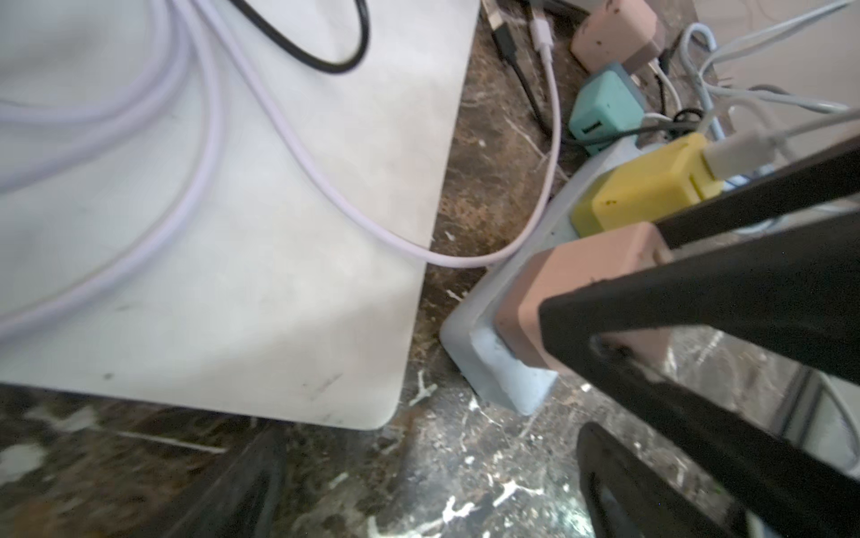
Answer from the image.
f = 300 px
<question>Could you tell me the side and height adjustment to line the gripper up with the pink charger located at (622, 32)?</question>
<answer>5.1 in right; 5.1 in up</answer>
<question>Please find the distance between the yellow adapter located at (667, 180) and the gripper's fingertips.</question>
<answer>4.8 in</answer>
